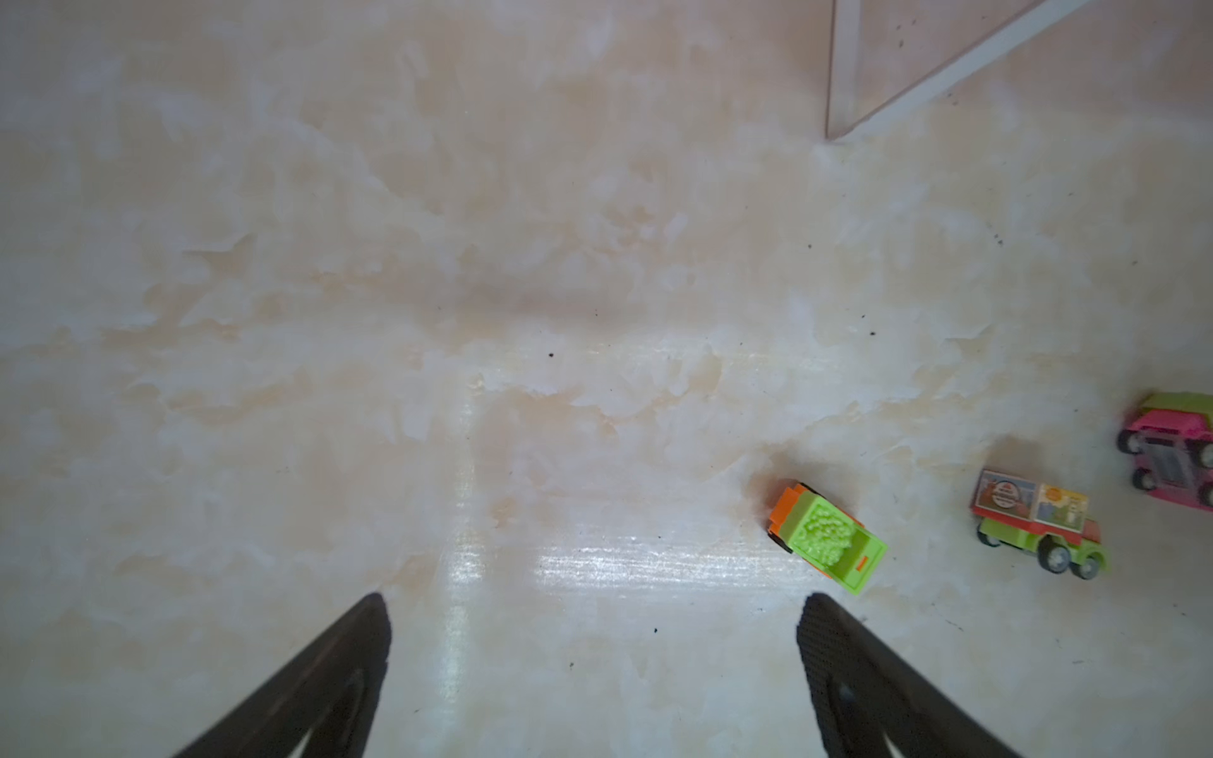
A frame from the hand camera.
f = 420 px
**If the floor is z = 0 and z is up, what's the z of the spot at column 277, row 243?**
About 0.0 cm.

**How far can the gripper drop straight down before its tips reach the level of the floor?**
About 10.7 cm.

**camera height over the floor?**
About 19.5 cm.

